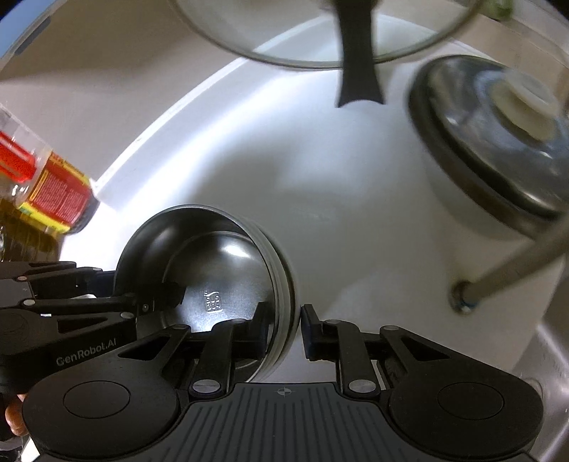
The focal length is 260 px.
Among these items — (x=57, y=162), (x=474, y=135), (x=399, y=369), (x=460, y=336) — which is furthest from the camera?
(x=57, y=162)

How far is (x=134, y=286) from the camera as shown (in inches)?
5.73

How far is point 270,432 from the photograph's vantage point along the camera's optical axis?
42mm

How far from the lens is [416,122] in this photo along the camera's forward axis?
5.88 inches

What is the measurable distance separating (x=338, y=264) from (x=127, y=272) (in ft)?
0.531

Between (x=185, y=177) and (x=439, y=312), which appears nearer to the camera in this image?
(x=439, y=312)

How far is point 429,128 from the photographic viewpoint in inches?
5.59

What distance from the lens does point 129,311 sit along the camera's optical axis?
124 millimetres

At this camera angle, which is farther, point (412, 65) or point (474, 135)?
point (412, 65)

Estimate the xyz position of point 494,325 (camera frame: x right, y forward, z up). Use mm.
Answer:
(182, 162, -68)

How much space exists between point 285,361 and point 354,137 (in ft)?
0.762

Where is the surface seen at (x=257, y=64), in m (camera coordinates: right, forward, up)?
(-0.029, 0.303, 0.247)

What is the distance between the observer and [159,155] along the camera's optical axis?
30.5 centimetres

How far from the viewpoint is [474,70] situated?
13.6 cm

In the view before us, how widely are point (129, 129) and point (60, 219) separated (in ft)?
0.602

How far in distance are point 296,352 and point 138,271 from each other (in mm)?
136

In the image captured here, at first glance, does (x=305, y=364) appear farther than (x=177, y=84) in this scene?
No

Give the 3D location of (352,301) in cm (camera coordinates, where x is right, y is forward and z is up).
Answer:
(5.9, 20.7, -4.6)

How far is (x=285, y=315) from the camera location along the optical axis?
121mm

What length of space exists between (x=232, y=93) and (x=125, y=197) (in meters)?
0.199

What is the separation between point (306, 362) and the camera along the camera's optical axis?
0.653 feet

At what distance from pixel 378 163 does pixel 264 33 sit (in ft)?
0.794

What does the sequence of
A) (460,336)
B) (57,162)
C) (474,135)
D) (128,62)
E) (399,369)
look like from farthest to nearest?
1. (57,162)
2. (128,62)
3. (460,336)
4. (474,135)
5. (399,369)
